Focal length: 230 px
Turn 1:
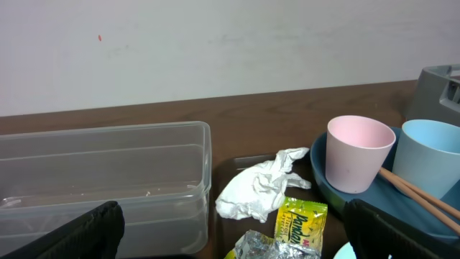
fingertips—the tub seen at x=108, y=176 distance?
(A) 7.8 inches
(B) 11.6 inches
(B) 11.6 inches
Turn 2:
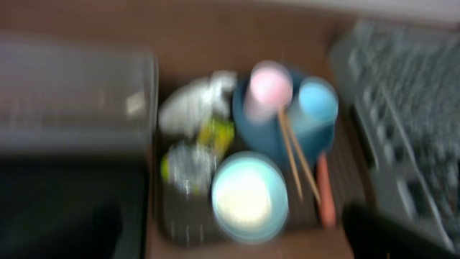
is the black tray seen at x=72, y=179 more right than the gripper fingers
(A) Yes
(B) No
(B) No
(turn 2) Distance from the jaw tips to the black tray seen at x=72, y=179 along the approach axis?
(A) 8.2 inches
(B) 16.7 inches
(A) 8.2 inches
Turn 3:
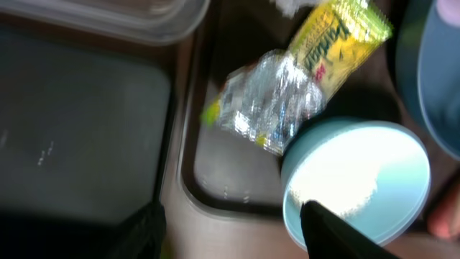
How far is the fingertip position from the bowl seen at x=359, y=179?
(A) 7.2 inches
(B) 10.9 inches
(A) 7.2 inches
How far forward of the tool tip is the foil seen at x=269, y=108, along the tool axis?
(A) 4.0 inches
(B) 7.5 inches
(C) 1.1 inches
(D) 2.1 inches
(A) 4.0 inches
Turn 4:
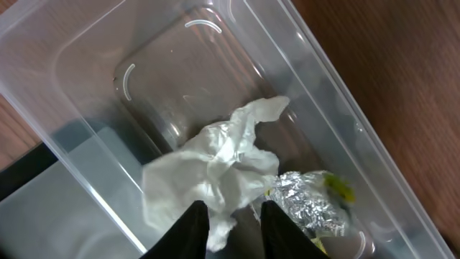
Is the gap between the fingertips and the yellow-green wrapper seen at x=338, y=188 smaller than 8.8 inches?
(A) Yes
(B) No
(A) Yes
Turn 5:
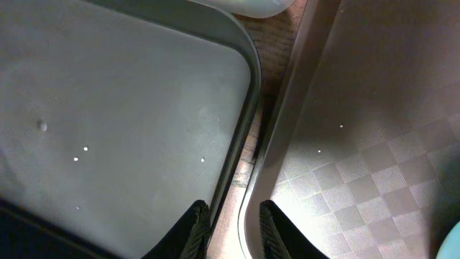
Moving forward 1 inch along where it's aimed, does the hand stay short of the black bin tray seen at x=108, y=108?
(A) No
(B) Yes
(B) Yes
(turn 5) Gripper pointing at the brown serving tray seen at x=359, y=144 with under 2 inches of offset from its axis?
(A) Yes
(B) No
(B) No
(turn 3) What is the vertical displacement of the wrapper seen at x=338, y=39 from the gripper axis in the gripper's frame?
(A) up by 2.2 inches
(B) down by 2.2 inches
(A) up by 2.2 inches
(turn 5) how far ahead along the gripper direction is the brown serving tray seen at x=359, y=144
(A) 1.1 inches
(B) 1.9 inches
(A) 1.1 inches
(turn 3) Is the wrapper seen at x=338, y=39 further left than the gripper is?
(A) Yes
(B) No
(B) No
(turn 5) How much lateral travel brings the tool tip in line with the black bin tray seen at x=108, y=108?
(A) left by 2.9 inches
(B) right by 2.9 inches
(A) left by 2.9 inches
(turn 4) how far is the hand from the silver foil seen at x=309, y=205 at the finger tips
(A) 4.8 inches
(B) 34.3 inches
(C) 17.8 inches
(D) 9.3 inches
(A) 4.8 inches
